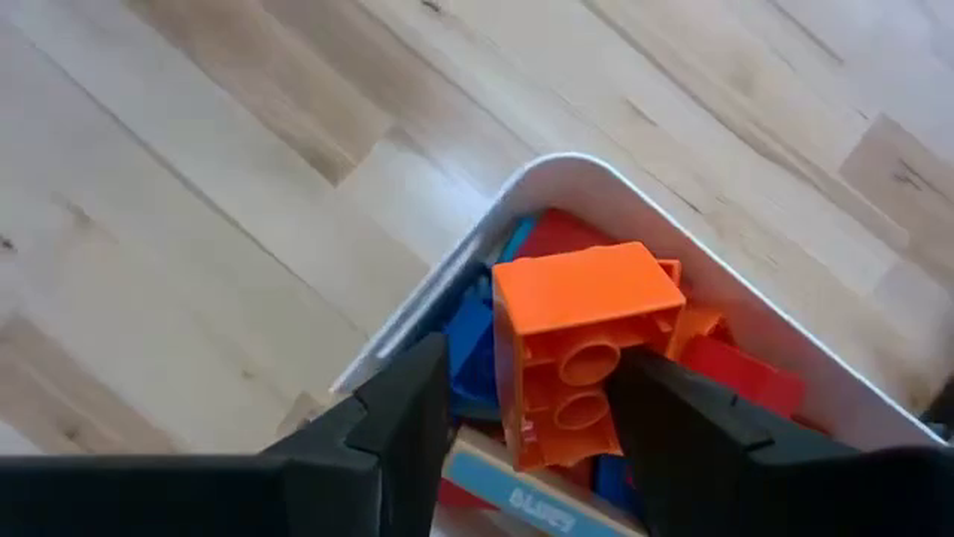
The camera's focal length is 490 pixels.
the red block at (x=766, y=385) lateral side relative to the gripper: right
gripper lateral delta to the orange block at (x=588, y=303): right 0.8 centimeters
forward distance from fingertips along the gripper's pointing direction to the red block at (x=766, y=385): 4.1 centimeters
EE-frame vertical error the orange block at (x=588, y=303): up 2.0 centimeters
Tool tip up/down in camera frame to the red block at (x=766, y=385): down
